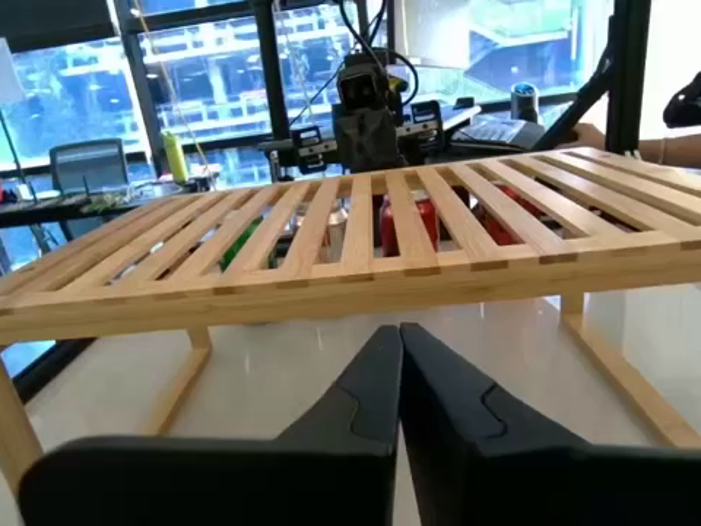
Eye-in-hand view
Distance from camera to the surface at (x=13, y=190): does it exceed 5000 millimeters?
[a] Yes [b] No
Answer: b
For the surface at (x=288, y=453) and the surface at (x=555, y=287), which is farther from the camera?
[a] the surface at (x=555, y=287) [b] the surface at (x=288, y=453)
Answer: a
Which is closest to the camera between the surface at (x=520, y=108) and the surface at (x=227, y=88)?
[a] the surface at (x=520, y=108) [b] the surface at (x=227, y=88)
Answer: a
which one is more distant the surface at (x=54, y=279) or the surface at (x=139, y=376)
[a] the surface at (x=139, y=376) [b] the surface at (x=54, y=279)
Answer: a
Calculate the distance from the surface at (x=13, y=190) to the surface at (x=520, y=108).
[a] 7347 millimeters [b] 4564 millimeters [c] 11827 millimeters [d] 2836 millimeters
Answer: d
